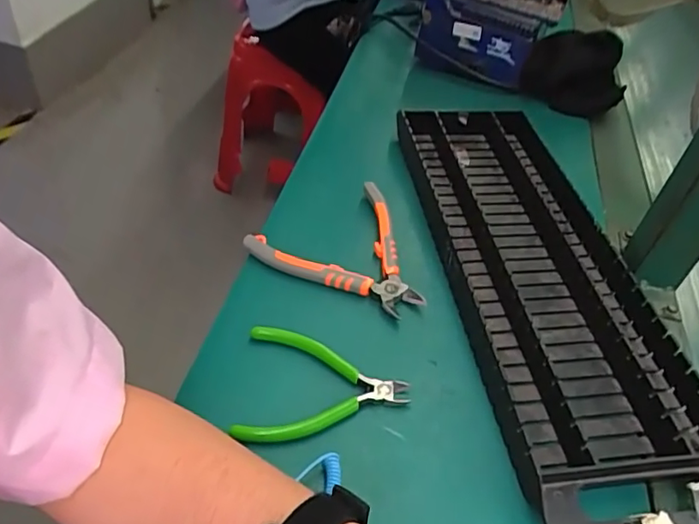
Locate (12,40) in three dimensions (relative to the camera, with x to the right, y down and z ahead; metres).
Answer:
(-1.068, -0.702, 1.794)

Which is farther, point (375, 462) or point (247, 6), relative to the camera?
point (247, 6)

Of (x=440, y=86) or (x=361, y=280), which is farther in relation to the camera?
(x=440, y=86)

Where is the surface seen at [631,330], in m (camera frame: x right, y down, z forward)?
(0.218, 0.053, 0.438)

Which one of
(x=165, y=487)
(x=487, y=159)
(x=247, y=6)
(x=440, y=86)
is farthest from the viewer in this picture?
(x=247, y=6)

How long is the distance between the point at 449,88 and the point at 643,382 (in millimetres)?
461

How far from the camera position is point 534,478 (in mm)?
335

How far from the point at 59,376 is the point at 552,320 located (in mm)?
340

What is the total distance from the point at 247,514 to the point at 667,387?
1.019ft

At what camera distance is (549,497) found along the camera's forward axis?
324 millimetres

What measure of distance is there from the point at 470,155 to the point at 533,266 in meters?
0.163

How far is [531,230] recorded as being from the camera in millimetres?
505

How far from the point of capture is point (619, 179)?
63.9 centimetres

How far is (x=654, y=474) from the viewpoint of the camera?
33.7 cm

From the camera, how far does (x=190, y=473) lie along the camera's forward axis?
10.54 inches

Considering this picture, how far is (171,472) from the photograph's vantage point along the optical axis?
269 millimetres

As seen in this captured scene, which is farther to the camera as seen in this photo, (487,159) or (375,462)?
(487,159)

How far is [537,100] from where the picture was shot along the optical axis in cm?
65.3

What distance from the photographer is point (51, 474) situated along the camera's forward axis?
263 millimetres

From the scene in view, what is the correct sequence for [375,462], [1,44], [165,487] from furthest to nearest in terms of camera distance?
1. [1,44]
2. [375,462]
3. [165,487]

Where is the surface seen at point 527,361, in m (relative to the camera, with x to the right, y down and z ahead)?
(0.125, 0.070, 0.399)

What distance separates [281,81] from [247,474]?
4.483ft

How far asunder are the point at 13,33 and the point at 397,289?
6.184 feet
